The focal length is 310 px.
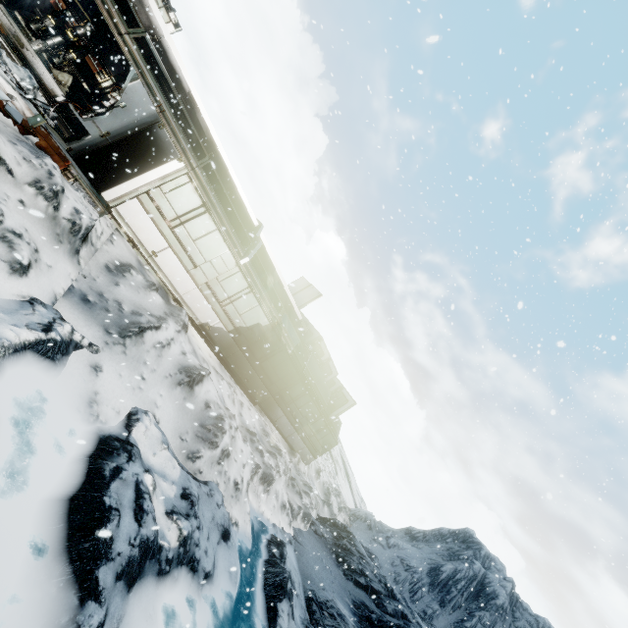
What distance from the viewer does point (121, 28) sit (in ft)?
28.0

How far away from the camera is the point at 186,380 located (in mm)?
8984

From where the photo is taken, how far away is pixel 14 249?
18.1 feet

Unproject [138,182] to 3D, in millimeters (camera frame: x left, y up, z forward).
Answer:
(5556, 4187, 9961)

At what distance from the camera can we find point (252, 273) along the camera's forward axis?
13414 millimetres

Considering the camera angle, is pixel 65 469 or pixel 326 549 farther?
pixel 326 549

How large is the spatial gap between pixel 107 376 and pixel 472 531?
3928 centimetres

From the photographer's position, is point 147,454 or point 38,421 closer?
point 38,421

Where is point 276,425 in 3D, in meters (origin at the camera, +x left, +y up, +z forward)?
(2.12, -6.24, 17.59)

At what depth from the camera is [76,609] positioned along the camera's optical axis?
354cm

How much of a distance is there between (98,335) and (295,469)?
48.9 ft

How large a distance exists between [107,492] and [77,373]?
2421 millimetres

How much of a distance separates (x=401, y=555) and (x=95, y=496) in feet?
106

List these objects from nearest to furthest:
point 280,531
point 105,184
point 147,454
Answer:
point 147,454
point 105,184
point 280,531

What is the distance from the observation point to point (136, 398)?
7.10 meters

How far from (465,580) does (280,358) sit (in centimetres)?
2677

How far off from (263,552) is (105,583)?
23.4ft

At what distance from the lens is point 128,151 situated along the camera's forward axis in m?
9.50

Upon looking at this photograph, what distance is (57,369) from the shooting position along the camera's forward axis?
18.0 feet

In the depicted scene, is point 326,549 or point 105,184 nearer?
point 105,184

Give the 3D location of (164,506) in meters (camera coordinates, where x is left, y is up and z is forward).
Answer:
(2.77, -3.57, 5.81)

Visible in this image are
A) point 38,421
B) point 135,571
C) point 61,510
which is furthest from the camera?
point 38,421

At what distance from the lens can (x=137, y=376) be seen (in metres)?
7.39
